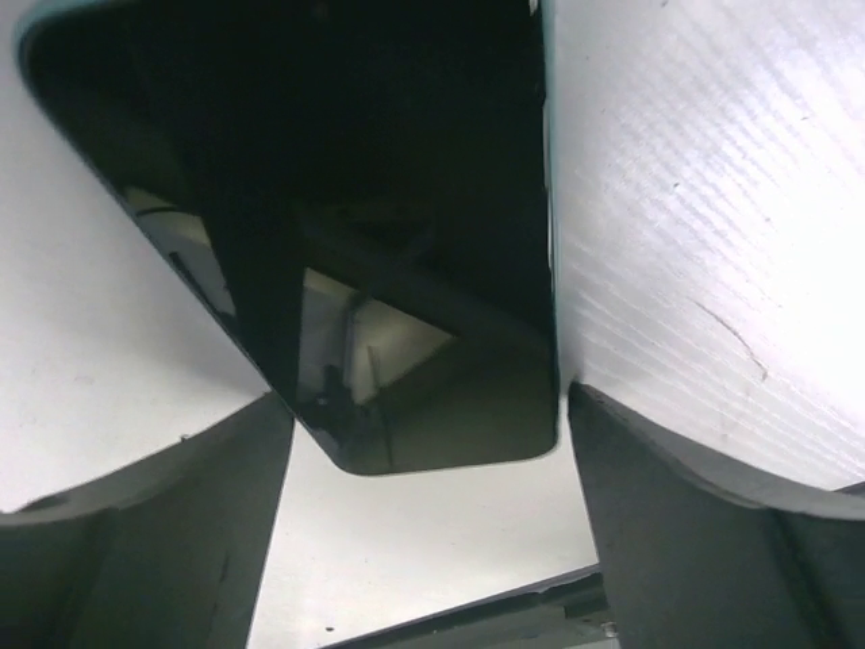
Q1. State whether the phone at (x=339, y=203) appears left or right of the gripper.
A1. left

